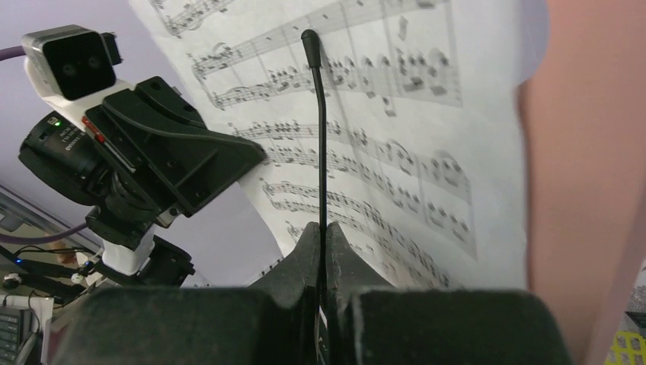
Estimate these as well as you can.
depth check: the spot at <68, 221> vs the spot at <98, 227>, which is farther
Reply in plain English. The spot at <68, 221> is deeper.
depth check: the spot at <16, 220> vs the spot at <231, 152>, which is farther
Reply in plain English. The spot at <16, 220> is deeper.
depth check: the spot at <299, 78> vs the spot at <137, 54>, which is farther
Reply in plain English. The spot at <137, 54> is deeper.
Camera-to-spot at <155, 271> range? Report lengths in cm. Reply in plain English. I'd estimate 55.5 cm.
How far apart are the spot at <299, 78> and the spot at <231, 152> in real space, point to point? Report lengths in cm. Reply in plain English. Estimated: 8.5 cm.
